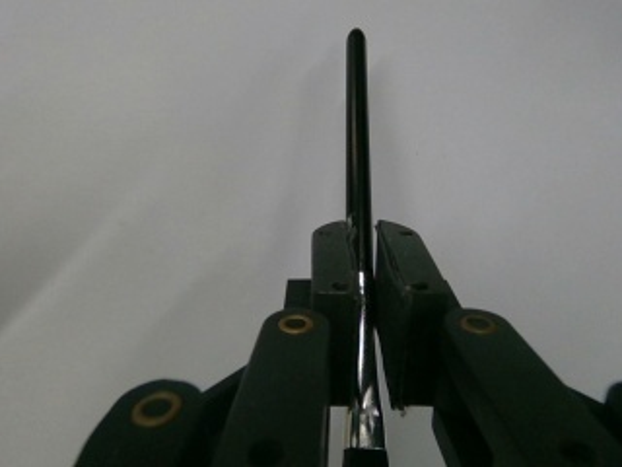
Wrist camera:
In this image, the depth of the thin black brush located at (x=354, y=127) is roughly 11.4 cm.
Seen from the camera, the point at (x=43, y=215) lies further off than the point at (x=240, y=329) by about 2.2 cm.
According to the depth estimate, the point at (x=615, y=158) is 15.5 cm from the camera.
